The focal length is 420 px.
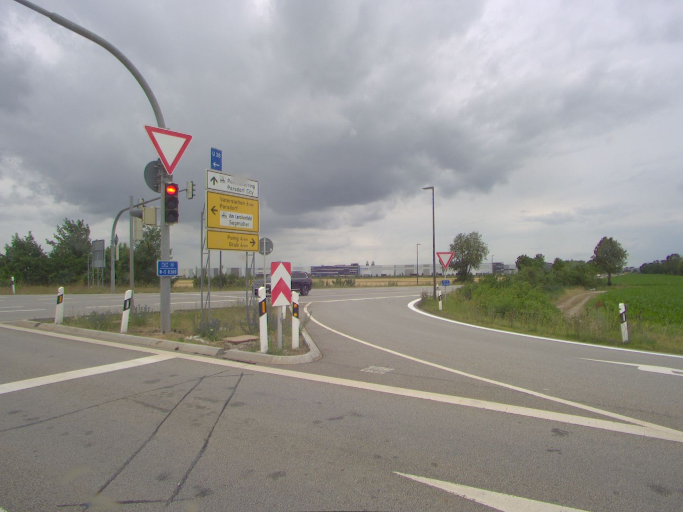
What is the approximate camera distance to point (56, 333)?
9865mm

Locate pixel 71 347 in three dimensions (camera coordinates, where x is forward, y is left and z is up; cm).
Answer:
(803, 519, -170)

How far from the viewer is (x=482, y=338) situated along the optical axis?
34.9 feet

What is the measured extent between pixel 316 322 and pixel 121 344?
19.4 feet

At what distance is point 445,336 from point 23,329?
10706 mm

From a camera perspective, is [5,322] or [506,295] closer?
[5,322]

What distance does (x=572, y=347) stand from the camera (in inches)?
372

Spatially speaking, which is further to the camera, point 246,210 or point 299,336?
point 246,210

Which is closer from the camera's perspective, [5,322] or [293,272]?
[293,272]

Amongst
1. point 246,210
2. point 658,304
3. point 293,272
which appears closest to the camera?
point 293,272

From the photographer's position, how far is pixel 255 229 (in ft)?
45.4

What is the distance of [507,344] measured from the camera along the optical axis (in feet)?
30.9

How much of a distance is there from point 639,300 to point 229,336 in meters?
39.2

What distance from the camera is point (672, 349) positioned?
9565mm

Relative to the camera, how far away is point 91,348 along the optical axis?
795cm

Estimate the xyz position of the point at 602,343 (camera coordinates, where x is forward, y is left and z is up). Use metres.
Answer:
(10.62, -6.66, -2.14)

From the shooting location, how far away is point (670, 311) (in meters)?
28.4

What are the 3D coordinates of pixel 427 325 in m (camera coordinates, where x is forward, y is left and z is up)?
(13.76, -2.82, -2.21)

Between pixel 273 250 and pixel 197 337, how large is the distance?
985 cm

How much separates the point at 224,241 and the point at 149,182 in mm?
3206

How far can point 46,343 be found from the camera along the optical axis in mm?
8509

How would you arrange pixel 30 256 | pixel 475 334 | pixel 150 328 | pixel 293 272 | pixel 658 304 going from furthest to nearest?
pixel 30 256 > pixel 658 304 > pixel 475 334 > pixel 150 328 > pixel 293 272

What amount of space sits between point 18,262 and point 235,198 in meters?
35.3
